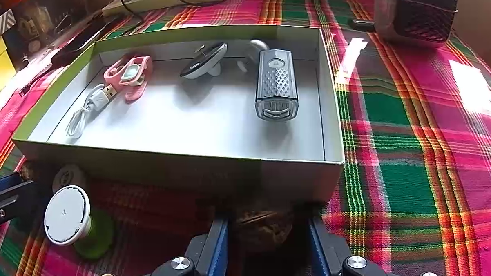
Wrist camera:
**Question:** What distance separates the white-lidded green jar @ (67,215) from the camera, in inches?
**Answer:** 3.7 in.

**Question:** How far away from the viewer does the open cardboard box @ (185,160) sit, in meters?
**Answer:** 0.114 m.

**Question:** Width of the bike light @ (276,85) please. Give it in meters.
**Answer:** 0.026 m.

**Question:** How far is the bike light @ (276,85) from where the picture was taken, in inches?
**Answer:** 6.3 in.

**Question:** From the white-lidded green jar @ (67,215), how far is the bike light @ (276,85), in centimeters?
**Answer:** 14.7 cm.

